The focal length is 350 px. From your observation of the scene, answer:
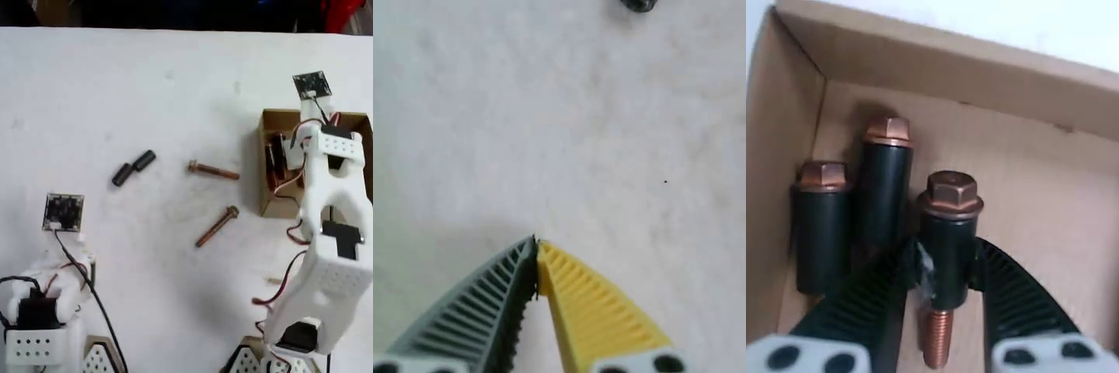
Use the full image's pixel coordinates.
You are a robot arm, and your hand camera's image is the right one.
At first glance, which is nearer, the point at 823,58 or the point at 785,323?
the point at 823,58

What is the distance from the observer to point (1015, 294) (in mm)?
96

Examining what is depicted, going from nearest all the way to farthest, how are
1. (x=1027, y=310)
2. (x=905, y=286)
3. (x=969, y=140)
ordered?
1. (x=1027, y=310)
2. (x=905, y=286)
3. (x=969, y=140)

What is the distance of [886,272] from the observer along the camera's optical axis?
0.107 metres

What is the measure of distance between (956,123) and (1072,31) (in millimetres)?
58

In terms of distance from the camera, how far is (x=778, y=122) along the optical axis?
10.8cm

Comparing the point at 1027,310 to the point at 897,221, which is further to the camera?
the point at 897,221

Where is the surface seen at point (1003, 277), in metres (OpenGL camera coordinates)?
(0.021, -0.027, -0.103)

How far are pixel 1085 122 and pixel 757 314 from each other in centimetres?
12.9

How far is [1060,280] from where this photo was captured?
13.9 centimetres

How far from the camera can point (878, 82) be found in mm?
125

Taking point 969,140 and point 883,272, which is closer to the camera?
point 883,272

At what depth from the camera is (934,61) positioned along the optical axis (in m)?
0.094

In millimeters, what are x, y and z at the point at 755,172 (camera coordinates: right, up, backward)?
(-49, 4, -102)

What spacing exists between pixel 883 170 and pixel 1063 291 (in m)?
0.087

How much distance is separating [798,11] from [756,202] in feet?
0.175

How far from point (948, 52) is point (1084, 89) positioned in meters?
0.037

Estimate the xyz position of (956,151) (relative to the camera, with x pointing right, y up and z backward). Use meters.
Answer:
(0.009, 0.013, -0.134)

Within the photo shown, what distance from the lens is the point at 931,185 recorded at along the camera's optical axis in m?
0.107

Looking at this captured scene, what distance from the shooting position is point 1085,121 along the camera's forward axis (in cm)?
11.9

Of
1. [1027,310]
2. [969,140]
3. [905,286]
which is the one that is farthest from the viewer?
[969,140]

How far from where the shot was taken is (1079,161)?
136mm

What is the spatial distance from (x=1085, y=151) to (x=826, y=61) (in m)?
0.100
